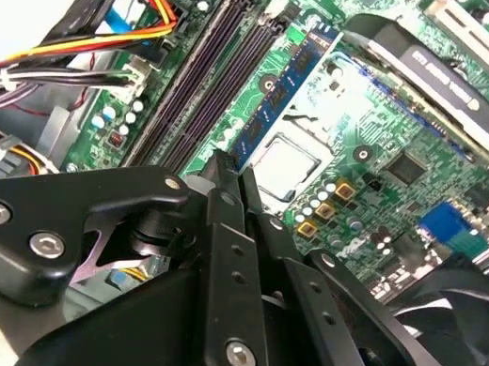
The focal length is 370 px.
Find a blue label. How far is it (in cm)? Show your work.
Pixel: (276, 102)
Edges: (235, 157), (330, 25)
Size in pixels = sqrt((330 - 235)^2 + (157 - 25)^2) = 163 px
Real size: about 6.7 cm
Distance = focal length * real size / size in pixels = 370 * 6.7 / 163 = 15.2 cm
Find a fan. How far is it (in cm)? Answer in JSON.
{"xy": [455, 299], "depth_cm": 19.8}
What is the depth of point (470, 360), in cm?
17.4
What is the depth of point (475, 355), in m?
0.17
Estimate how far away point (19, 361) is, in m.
0.06
